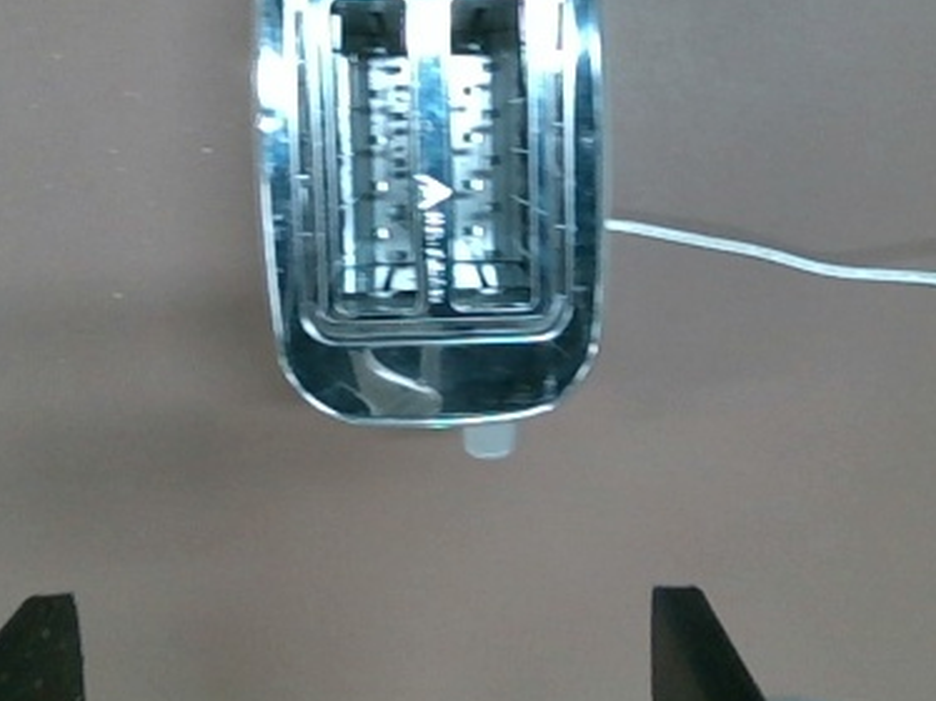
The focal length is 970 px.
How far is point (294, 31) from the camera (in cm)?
42.0
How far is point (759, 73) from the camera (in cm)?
59.5
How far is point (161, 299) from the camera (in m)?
0.614
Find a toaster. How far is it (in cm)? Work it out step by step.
Pixel: (431, 146)
Opposite edges: (259, 160), (604, 160)
Apparent span = 604 - 259 = 345 px
True span ≈ 15.2 cm
Distance from the camera = focal length × true span / apparent span = 970 × 15.2 / 345 = 42.7 cm
